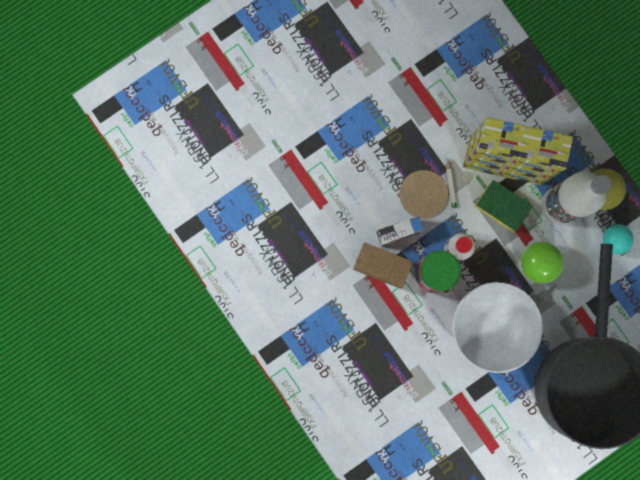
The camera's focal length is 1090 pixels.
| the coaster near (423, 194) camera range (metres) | 2.08 |
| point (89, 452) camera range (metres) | 2.65 |
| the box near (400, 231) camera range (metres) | 2.01 |
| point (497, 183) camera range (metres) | 2.06 |
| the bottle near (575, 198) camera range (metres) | 1.88 |
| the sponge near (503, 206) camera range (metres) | 2.06 |
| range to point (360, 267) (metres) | 2.02 |
